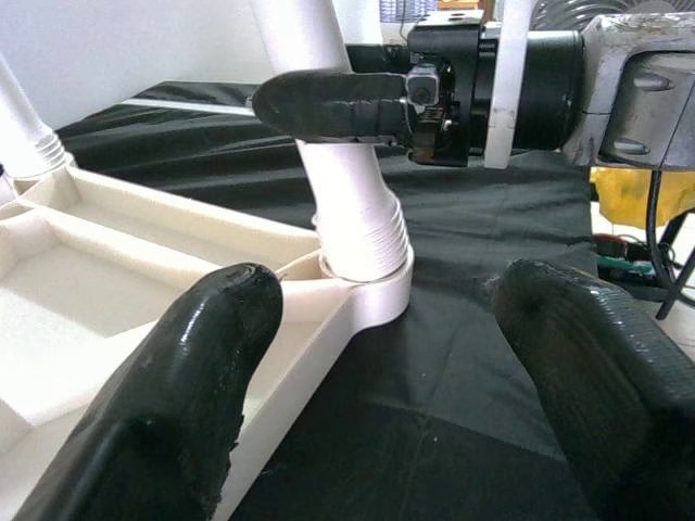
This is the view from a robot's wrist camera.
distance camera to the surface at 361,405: 24.1 cm
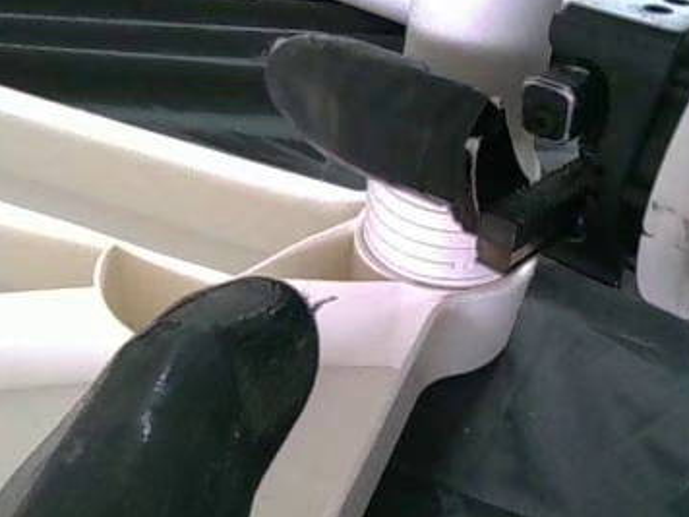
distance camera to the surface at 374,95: 15.7 cm
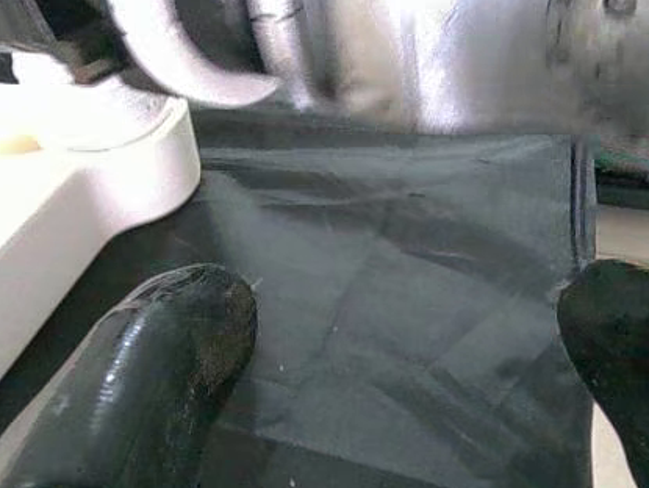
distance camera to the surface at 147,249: 26.5 cm
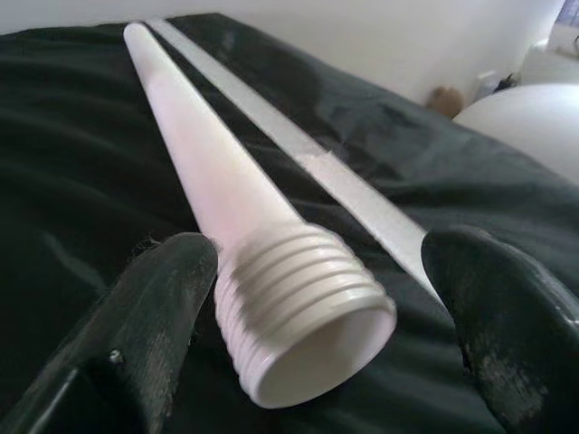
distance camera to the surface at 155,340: 6.5 cm
